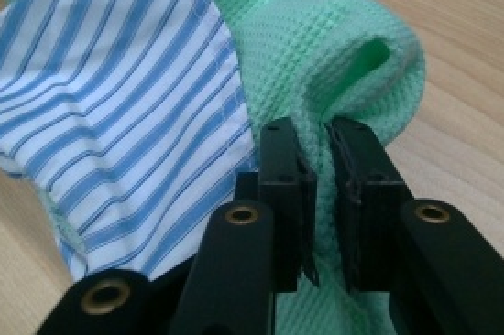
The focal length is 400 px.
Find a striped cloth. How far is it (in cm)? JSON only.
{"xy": [90, 90], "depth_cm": 12.1}
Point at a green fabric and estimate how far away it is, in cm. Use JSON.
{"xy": [330, 55], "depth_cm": 9.1}
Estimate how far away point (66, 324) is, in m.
0.05
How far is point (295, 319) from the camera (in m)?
0.08
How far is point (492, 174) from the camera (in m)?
0.15
